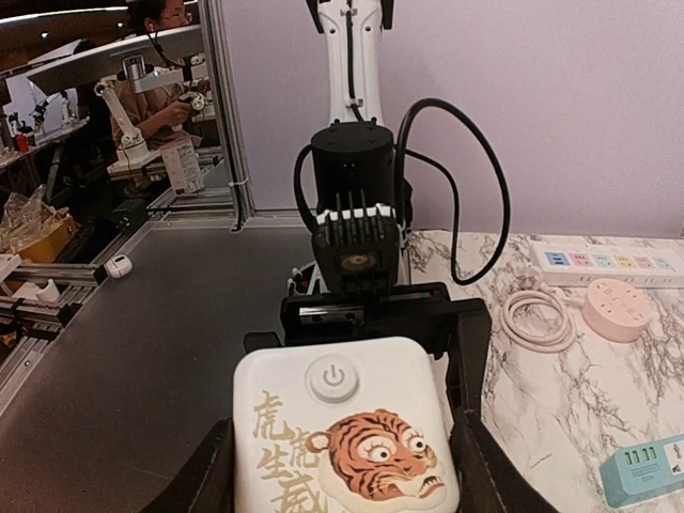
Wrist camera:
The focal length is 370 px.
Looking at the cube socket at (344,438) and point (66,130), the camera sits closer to the cube socket at (344,438).
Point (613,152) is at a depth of 55.5 cm.
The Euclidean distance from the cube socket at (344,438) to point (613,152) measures 76.0 cm.
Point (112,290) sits 54.5 cm from the camera.
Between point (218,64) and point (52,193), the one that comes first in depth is point (218,64).
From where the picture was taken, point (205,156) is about 106.8 cm away.
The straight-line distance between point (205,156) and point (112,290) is 63.6 cm.
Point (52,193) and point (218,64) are 319.9 cm apart.
